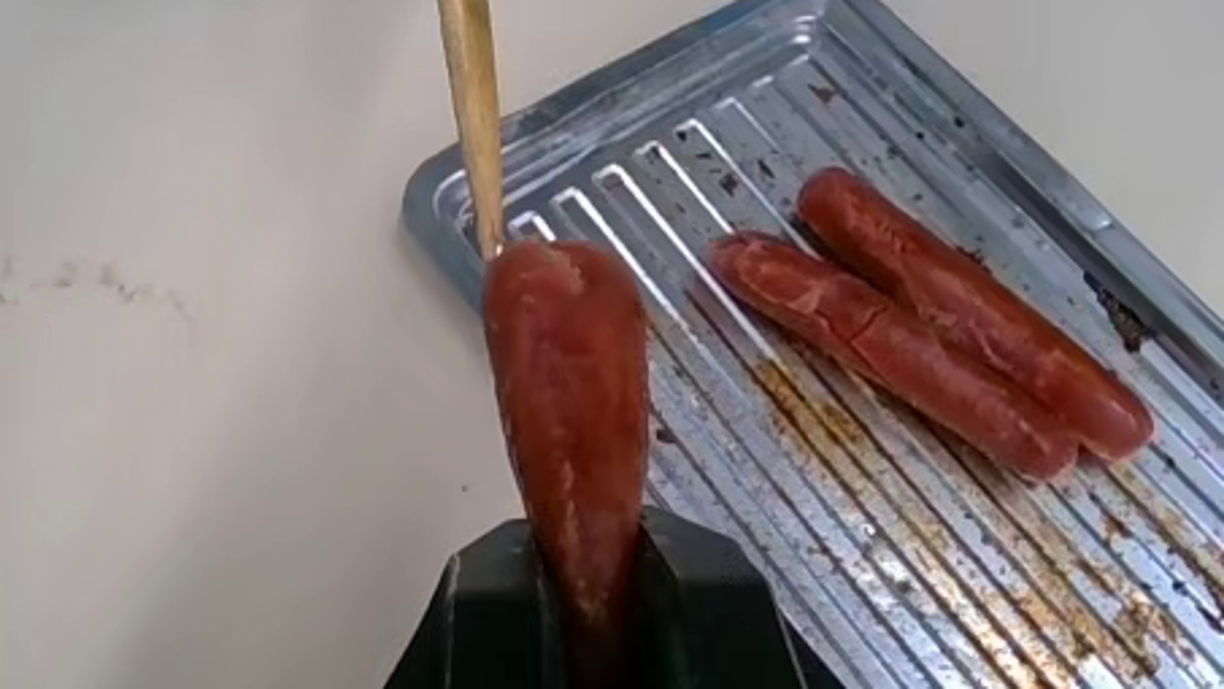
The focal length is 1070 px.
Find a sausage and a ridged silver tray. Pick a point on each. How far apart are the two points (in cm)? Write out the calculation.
Sausage: at (857, 225), depth ≈ 24.2 cm
Ridged silver tray: at (1138, 666), depth ≈ 22.2 cm
Offset in the image plane ≈ 11.0 cm
Depth offset = 24.2 - 22.2 = 2.0 cm
Total distance = √(offset in the image plane² + depth offset²) = √(11.0² + 2.0²) = 11.2 cm
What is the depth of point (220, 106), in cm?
27.4
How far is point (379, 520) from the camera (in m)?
0.238
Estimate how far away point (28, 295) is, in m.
0.252
